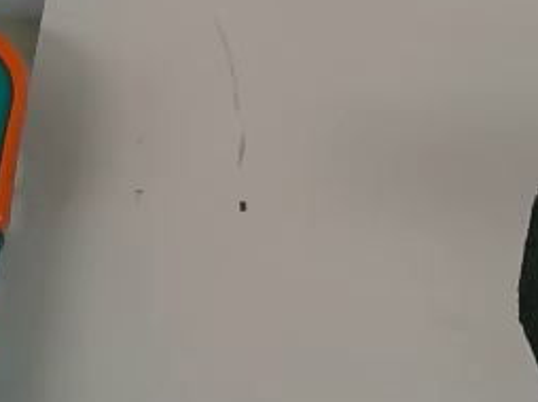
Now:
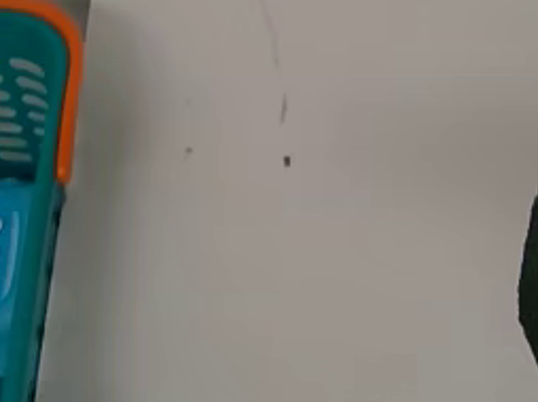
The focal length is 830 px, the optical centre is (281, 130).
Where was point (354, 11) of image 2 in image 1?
[318, 47]
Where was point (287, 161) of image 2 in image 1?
[242, 205]
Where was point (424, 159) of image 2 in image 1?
[386, 207]
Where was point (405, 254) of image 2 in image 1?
[363, 310]
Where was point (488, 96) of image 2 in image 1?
[454, 142]
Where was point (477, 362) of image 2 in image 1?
out of view
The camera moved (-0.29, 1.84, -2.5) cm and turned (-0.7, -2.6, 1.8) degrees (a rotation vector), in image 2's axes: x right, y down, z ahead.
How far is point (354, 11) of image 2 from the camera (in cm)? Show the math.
Match in image 1: (318, 47)
Lens distortion: small
Without the rotation = (318, 47) rotated by (0.7, 2.6, -1.8) degrees = (353, 35)
Shift in y = 35 − 11 = 24 px
Pixels from centre = 35 − 130 = -95 px
Depth = (focal length × move down − pixels from centre × move ahead) / shift = (830 × 1.84 − (-95) × (-2.5)) / 24 = (1527.2 − 237.5) / 24 = 1289.7 / 24 = 53.7 cm
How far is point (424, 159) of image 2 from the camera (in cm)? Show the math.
Match in image 1: (386, 207)
Lens distortion: small
Without the rotation = (386, 207) rotated by (0.7, 2.6, -1.8) degrees = (427, 193)
Shift in y = 193 − 159 = 34 px
Pixels from centre = 193 − 130 = 63 px
Depth = (focal length × move down − pixels from centre × move ahead) / shift = (830 × 1.84 − 63 × (-2.5)) / 34 = (1527.2 − (-157.5)) / 34 = 1684.7 / 34 = 49.6 cm
